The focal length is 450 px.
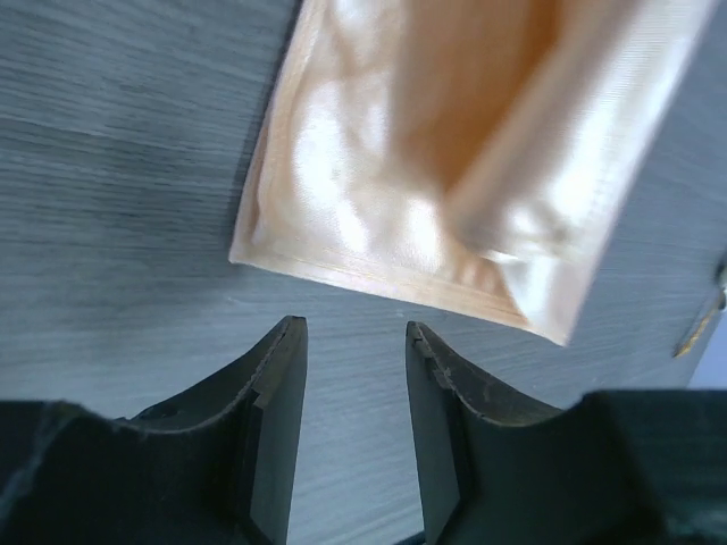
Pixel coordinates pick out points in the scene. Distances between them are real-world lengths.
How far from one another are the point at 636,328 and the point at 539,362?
169 mm

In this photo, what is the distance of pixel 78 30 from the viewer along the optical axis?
112 mm

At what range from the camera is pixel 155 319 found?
0.150 metres

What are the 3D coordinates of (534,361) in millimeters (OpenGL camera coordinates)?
(125, -64, -327)

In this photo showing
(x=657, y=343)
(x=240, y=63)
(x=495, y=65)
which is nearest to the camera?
(x=240, y=63)

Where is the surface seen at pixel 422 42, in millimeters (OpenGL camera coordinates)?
(22, 91, -174)

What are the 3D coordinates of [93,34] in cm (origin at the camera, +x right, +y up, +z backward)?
(-7.0, 6.2, -11.4)

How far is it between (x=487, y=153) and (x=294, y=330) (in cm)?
13.4

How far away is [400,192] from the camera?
194mm

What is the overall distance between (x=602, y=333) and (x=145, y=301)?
0.370m

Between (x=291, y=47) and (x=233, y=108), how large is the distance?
0.093 feet

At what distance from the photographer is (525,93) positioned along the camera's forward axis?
0.214m

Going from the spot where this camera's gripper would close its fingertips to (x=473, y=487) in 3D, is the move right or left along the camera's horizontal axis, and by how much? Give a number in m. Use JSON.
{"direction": "right", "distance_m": 0.019}

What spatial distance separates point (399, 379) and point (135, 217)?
0.156 m

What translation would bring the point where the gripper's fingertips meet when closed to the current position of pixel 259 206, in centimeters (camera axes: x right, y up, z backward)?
(-3.4, 4.3, -0.8)

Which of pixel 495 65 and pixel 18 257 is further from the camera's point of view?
pixel 495 65

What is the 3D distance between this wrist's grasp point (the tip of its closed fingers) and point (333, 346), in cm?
5.6

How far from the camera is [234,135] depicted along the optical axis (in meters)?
0.144

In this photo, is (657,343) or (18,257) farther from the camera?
(657,343)

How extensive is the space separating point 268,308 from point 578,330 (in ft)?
0.904

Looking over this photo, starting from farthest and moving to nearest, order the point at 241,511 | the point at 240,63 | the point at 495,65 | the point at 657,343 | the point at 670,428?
the point at 657,343
the point at 495,65
the point at 240,63
the point at 241,511
the point at 670,428

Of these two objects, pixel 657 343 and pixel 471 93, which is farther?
pixel 657 343

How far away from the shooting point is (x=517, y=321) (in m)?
0.286

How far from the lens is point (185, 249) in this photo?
0.148m

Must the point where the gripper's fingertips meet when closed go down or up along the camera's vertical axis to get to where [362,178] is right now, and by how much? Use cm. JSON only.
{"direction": "up", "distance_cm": 5.7}

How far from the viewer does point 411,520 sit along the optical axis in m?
0.304

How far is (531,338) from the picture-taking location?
0.310 meters
